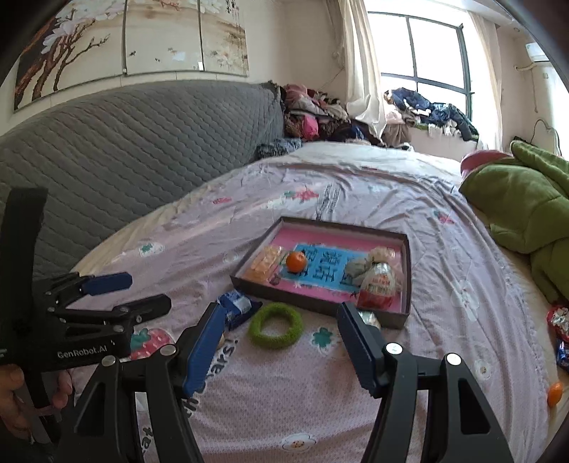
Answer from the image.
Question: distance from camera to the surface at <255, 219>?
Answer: roughly 23.0 inches

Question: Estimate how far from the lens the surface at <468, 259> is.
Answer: roughly 14.1 inches

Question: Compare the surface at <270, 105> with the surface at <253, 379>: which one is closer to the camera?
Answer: the surface at <253, 379>

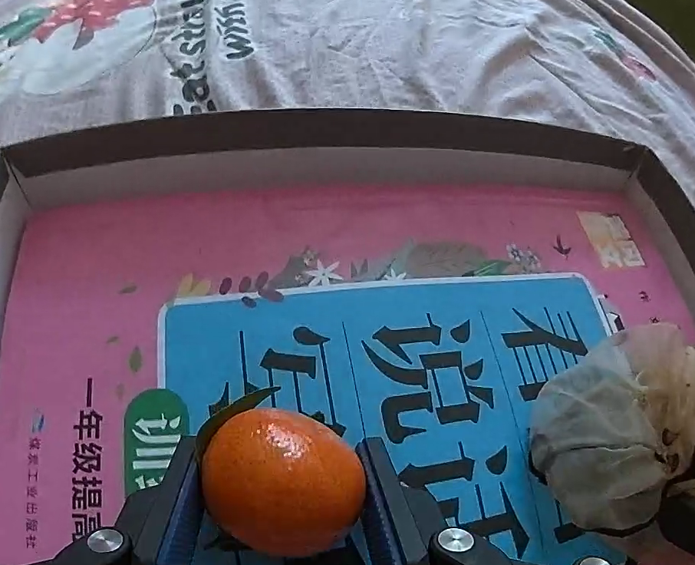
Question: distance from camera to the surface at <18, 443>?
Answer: roughly 4.4 inches

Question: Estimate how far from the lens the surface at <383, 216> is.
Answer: roughly 7.2 inches

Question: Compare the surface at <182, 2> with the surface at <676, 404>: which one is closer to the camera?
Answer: the surface at <676, 404>

